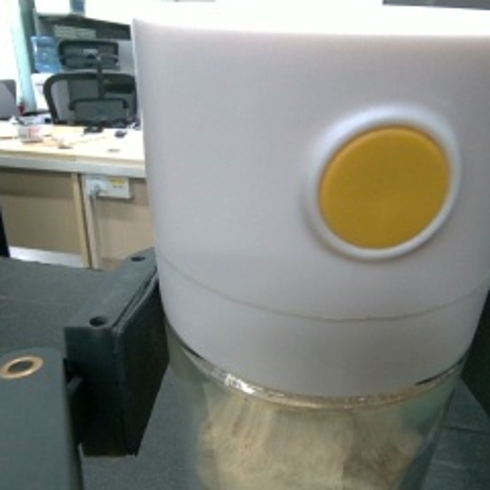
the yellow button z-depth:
5 centimeters
